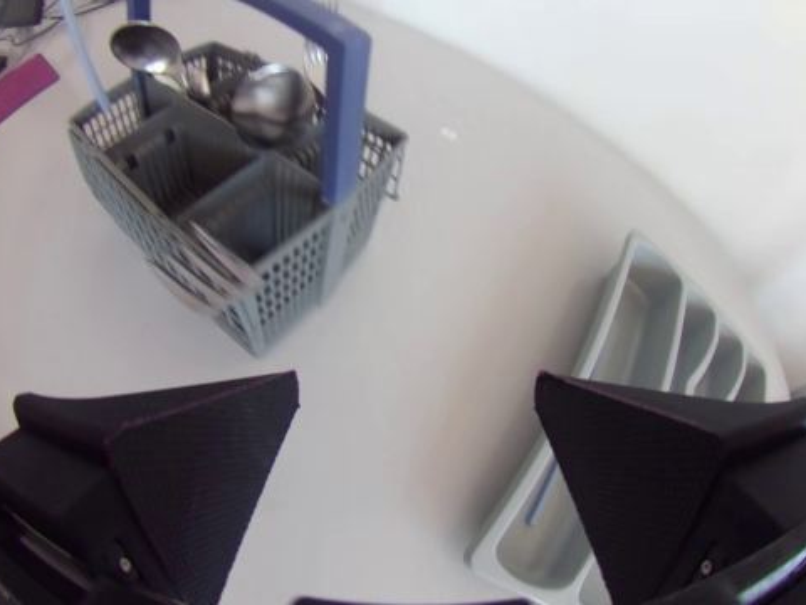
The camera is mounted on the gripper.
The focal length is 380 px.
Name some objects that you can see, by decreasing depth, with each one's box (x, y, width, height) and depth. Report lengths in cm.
1. gray cutlery tray: [467, 234, 300, 371], 34.7 cm
2. gray cutlery basket: [69, 44, 337, 312], 24.2 cm
3. metal spoon: [186, 64, 26, 39], 20.4 cm
4. metal ladle: [109, 22, 101, 81], 16.9 cm
5. metal spoon: [232, 64, 84, 82], 15.6 cm

